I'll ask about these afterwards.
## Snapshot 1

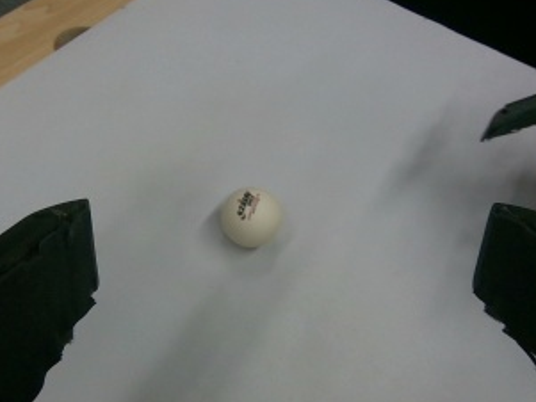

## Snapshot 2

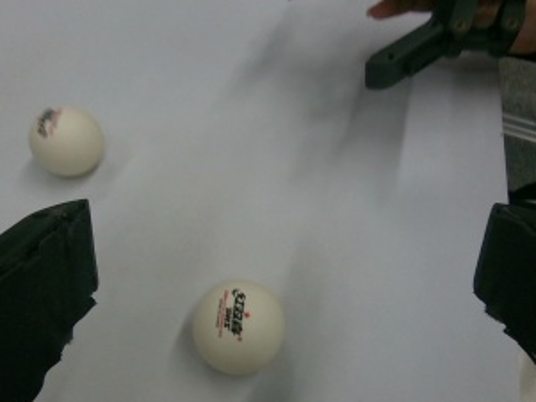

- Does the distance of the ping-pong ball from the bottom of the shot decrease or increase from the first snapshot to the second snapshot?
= decrease
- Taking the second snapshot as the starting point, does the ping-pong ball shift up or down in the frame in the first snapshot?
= up
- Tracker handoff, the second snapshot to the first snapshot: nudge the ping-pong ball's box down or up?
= up
